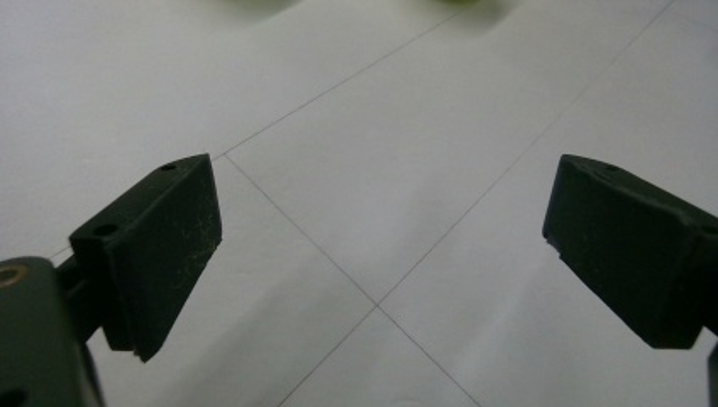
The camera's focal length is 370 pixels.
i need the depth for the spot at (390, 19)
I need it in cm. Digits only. 23
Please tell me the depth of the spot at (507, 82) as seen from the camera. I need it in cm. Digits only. 20
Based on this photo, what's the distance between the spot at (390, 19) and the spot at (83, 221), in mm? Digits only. 193
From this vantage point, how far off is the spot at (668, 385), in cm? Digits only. 12
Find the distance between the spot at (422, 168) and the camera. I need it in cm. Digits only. 16
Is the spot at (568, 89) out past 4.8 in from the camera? yes
